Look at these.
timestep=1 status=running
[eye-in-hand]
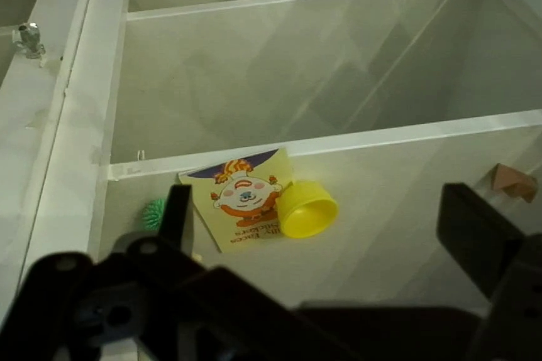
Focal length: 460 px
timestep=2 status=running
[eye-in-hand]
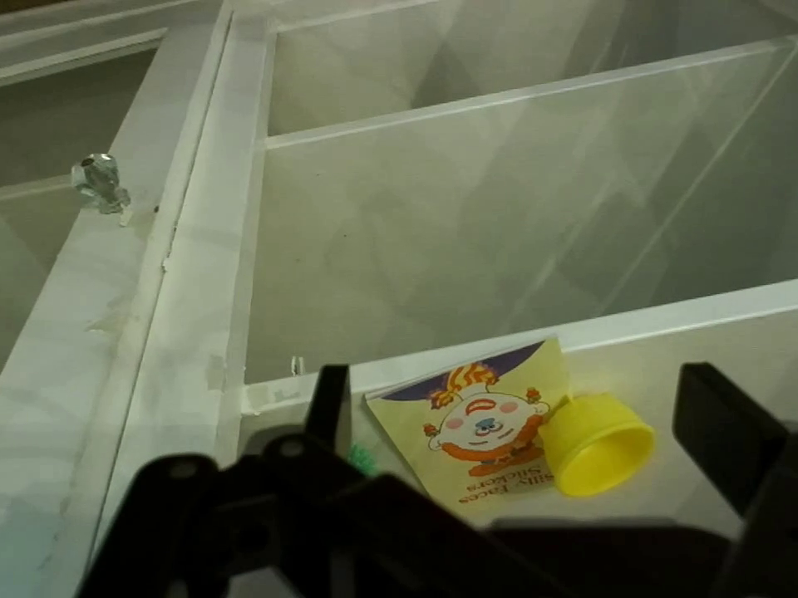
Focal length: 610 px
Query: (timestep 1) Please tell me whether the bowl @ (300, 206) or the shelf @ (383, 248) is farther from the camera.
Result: the shelf
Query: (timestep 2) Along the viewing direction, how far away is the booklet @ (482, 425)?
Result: 344 mm
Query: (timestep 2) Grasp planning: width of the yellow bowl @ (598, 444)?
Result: 55 mm
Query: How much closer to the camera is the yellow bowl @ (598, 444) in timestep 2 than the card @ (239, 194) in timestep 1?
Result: 126 mm
